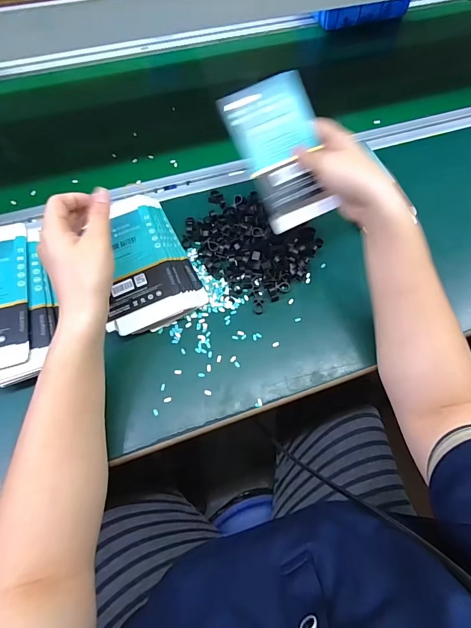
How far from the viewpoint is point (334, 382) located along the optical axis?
1.246ft

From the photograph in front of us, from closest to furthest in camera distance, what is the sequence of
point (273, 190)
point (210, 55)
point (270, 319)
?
point (273, 190) < point (270, 319) < point (210, 55)

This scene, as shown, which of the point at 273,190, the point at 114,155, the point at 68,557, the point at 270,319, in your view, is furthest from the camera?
the point at 114,155

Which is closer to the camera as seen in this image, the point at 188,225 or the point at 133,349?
the point at 133,349

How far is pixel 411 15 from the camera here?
0.62 meters

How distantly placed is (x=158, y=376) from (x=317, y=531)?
0.21 m

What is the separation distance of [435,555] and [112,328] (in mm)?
337

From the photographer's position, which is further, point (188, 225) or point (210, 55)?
point (210, 55)

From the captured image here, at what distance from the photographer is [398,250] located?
0.32 meters

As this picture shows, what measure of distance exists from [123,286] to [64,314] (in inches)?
3.70

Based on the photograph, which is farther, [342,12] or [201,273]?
[342,12]

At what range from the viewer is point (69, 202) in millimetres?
343

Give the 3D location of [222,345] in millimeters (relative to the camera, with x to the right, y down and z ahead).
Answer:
(-14, 33, 397)

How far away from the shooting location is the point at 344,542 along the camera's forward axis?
0.27m

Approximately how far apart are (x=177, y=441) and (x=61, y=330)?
15.3 centimetres

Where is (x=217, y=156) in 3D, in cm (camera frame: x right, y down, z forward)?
(-2.6, -23.8, 50.6)

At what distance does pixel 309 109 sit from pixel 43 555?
18.25 inches

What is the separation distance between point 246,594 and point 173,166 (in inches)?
19.10

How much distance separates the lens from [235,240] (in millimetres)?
430

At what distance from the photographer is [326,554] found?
26.9cm

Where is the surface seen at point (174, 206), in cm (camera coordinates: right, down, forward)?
(-8.3, -14.9, 47.2)

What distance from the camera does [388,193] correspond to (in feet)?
0.99

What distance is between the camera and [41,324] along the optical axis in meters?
0.38
